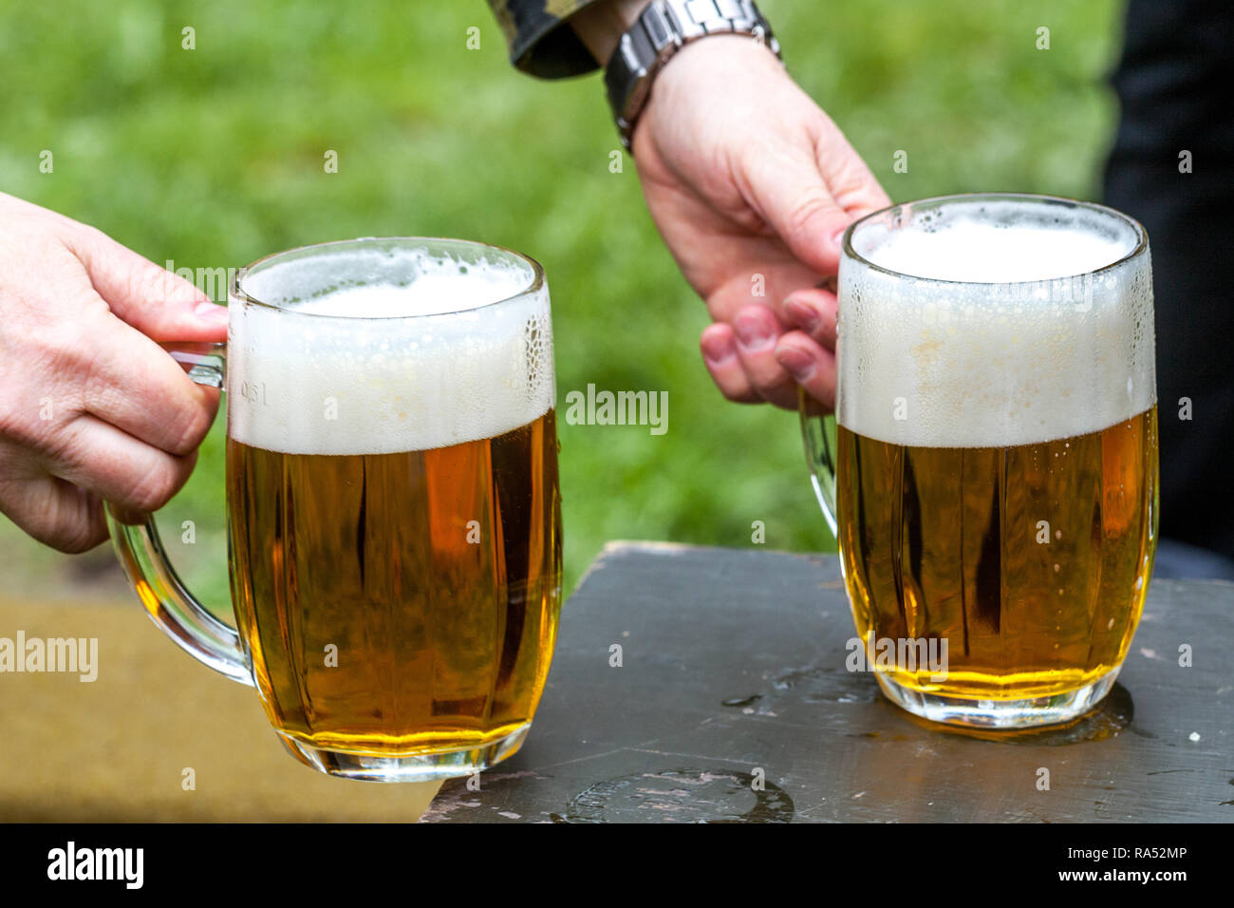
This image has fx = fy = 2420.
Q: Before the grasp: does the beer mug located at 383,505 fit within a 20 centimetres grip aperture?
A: Yes
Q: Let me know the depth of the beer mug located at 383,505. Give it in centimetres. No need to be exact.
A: 65 centimetres
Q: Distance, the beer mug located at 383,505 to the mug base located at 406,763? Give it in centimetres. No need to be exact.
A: 8 centimetres
